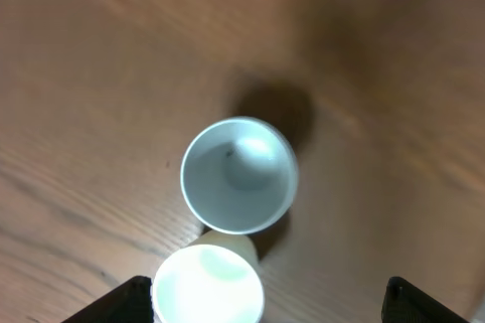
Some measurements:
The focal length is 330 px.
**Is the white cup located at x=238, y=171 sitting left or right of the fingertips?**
Left

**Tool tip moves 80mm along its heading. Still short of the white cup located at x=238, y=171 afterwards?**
Yes

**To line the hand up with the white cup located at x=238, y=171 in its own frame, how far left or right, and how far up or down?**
Left 22mm, then down 53mm

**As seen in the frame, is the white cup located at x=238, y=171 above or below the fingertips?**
Above

